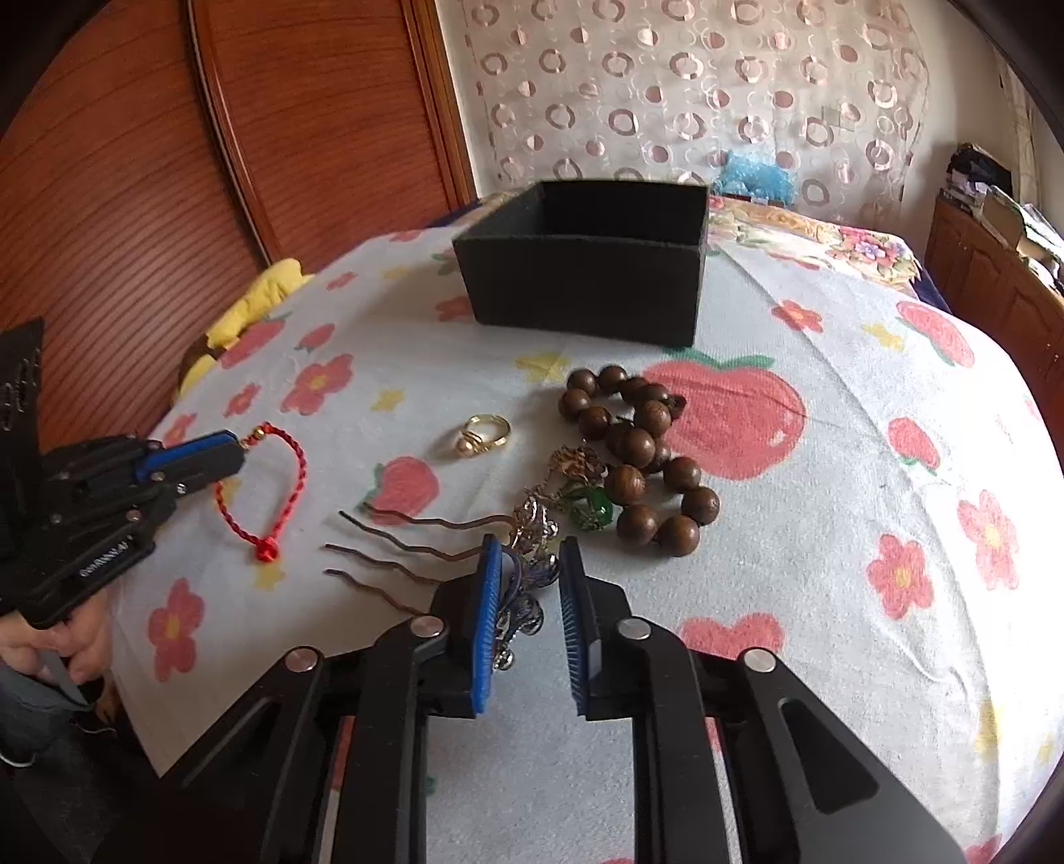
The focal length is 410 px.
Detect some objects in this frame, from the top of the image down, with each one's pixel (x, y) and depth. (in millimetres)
black open box: [620, 260], 169 mm
yellow cloth: [285, 277], 528 mm
brown wooden bead bracelet: [638, 442], 137 mm
gold ring: [470, 443], 169 mm
metal hair comb: [531, 528], 127 mm

